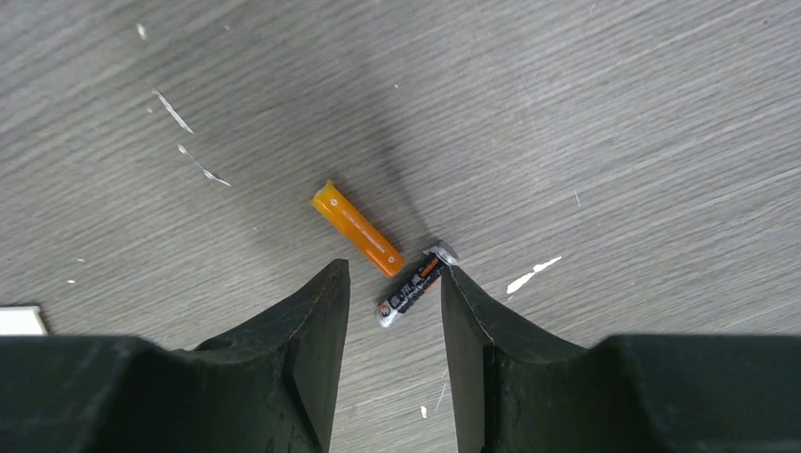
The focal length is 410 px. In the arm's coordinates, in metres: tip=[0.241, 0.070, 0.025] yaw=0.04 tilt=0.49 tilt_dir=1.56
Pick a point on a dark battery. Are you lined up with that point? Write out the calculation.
Dark battery: at (411, 286)
Where the gripper would land: (394, 264)
Gap right in the picture: about 0.007 m
Gap up in the picture: about -0.011 m
Picture right, in the arm's axes = (cos(yaw), sin(yaw)) = (cos(0.04), sin(0.04)) = (0.999, 0.040)
Picture up, in the arm's axes = (-sin(yaw), cos(yaw)) = (-0.040, 0.999)
Move = gap right * picture right + gap up * picture up = 0.007 * (0.999, 0.040) + (-0.011) * (-0.040, 0.999) = (0.007, -0.011) m
Target = tip + move = (0.241, 0.070) + (0.007, -0.011) = (0.248, 0.059) m
Distance to move = sqrt(0.007^2 + (-0.011)^2) = 0.013 m
Lined up (within 0.02 m)? 0.013 < 0.02, so yes
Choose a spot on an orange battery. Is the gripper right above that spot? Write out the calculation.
Orange battery: at (357, 228)
Where the gripper would land: (394, 264)
Gap right in the picture: about -0.013 m
Gap up in the picture: about 0.016 m
Picture right, in the arm's axes = (cos(yaw), sin(yaw)) = (cos(0.04), sin(0.04)) = (0.999, 0.040)
Picture up, in the arm's axes = (-sin(yaw), cos(yaw)) = (-0.040, 0.999)
Move = gap right * picture right + gap up * picture up = -0.013 * (0.999, 0.040) + 0.016 * (-0.040, 0.999) = (-0.014, 0.015) m
Target = tip + move = (0.241, 0.070) + (-0.014, 0.015) = (0.227, 0.085) m
Distance to move = sqrt((-0.014)^2 + 0.015^2) = 0.021 m
Lined up (within 0.02 m)? 0.021 >= 0.02, so no
